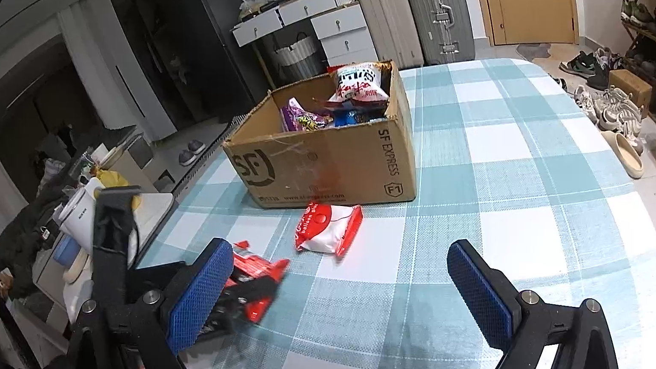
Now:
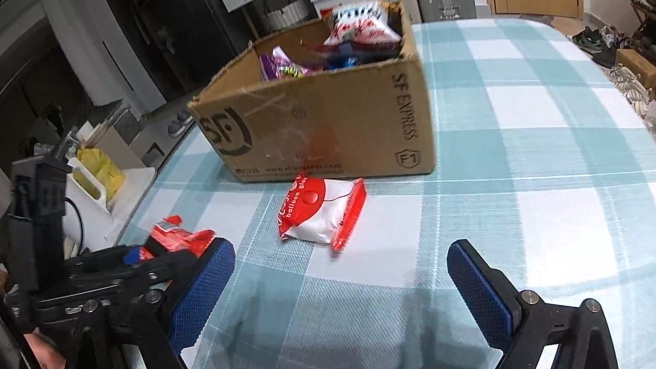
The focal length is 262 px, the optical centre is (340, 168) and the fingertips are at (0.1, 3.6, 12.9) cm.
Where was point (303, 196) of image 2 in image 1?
[314, 217]
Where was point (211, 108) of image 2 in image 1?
[243, 148]
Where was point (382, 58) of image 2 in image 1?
[375, 112]
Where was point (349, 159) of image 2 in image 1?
[349, 190]
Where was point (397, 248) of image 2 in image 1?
[384, 257]
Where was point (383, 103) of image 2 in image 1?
[373, 149]
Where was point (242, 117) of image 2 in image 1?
[268, 157]
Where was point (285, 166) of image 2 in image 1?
[300, 195]
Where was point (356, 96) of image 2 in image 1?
[354, 145]
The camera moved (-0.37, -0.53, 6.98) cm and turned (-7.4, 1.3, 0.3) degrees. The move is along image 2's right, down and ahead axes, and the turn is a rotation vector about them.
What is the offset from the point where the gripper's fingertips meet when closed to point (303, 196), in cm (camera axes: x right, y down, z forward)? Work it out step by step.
Match in image 1: (314, 217)
Lens distortion: too large to triangulate
Depth ≈ 20.8 cm
Right of the camera = (x − centre x) × depth ÷ focal length = (303 − 340) × 20.8 ÷ 262 = -2.9 cm
Down from the camera = (y − centre y) × depth ÷ focal length = (196 − 168) × 20.8 ÷ 262 = 2.2 cm
From the fingertips = (right, down, depth) − fingertips = (-2.9, 2.2, 20.8) − (0.1, 3.6, 12.9) = (-3.0, -1.4, 7.9) cm
Is that point where the fingertips would close? no
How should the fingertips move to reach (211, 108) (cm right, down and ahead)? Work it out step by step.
Match in image 1: (243, 148)
Lens distortion: too large to triangulate
Depth ≈ 20.6 cm
Right of the camera ≈ -11.3 cm
Down from the camera ≈ -5.3 cm
From the fingertips = (right, down, depth) − fingertips = (-11.3, -5.3, 20.6) − (0.1, 3.6, 12.9) = (-11.4, -8.9, 7.7) cm
Is that point where the fingertips would close? no
